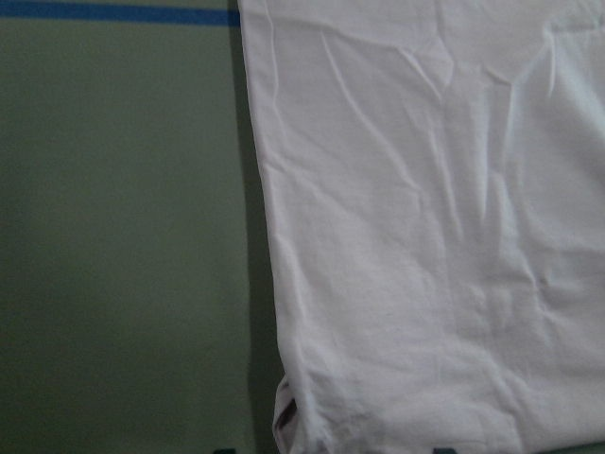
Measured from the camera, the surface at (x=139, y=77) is 20.9cm away.
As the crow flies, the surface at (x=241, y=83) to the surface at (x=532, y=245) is 16.4cm.
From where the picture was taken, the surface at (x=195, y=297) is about 19.1cm away.
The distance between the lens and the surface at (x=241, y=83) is 21.6cm.
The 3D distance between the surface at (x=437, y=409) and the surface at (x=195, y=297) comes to 11.6cm.
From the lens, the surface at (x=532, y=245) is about 21.7cm away.
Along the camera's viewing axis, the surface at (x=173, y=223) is 19.6cm out.
